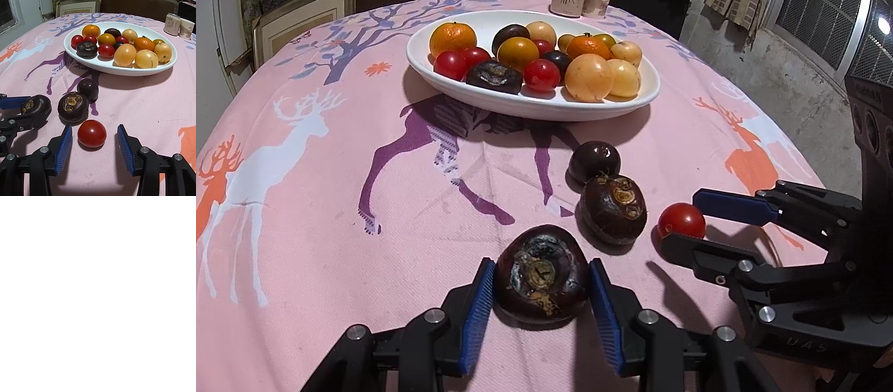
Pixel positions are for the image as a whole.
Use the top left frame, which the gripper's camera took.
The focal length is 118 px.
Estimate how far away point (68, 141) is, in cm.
10.7
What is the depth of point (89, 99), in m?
0.16
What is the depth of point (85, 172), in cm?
10.8
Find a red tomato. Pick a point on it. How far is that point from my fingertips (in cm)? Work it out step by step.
Where the fingertips would meet: pixel (96, 130), depth ≈ 12.9 cm
Red tomato: pixel (91, 134), depth ≈ 11.3 cm
Ahead = object depth − fingertip depth = 11.3 − 12.9 = -1.6 cm
Right of the fingertips ≈ -0.4 cm
Down from the fingertips ≈ -0.1 cm
Total distance = √(ahead² + right² + down²) = √((-1.6)² + (-0.4)² + (-0.1)²) = 1.7 cm
